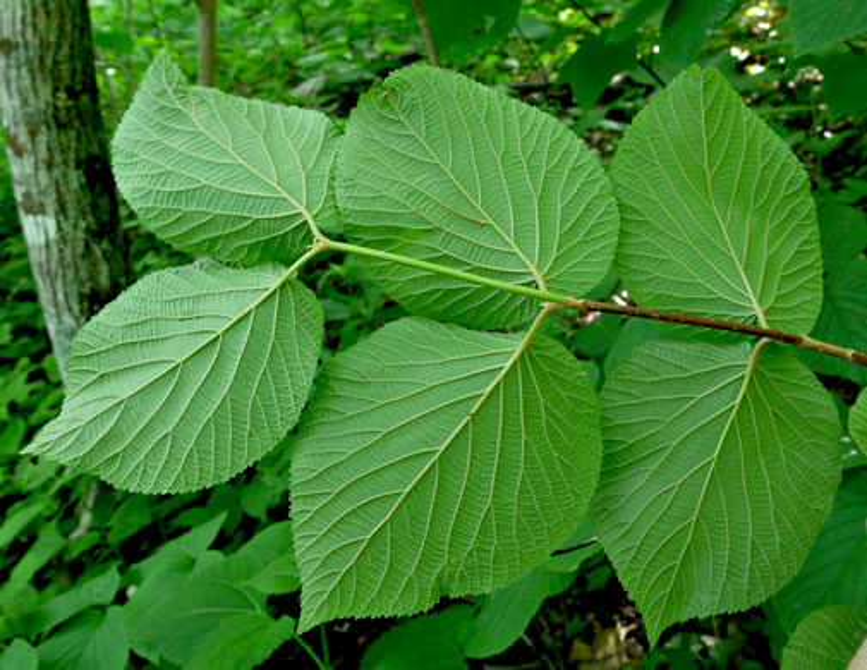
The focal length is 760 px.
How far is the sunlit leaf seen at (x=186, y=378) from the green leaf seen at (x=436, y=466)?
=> 131 millimeters
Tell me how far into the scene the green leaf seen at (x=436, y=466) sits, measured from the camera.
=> 368 millimeters
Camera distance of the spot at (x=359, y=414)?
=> 371 millimeters
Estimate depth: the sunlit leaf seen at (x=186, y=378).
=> 374 millimeters
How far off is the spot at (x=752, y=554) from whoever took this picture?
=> 387 millimeters
